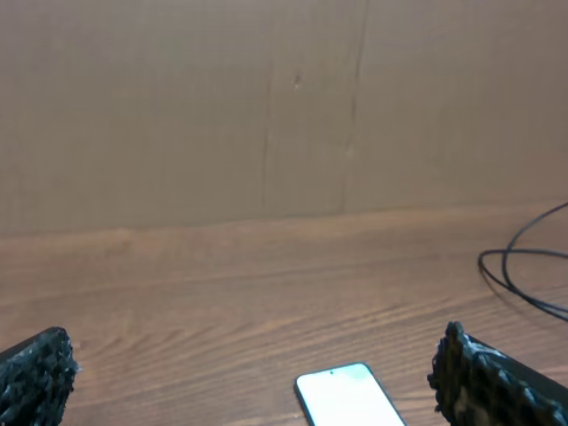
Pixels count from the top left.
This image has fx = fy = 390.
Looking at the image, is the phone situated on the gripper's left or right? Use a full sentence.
For alignment with the phone, the direction of travel is right.
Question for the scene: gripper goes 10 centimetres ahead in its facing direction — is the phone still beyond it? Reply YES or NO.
YES.
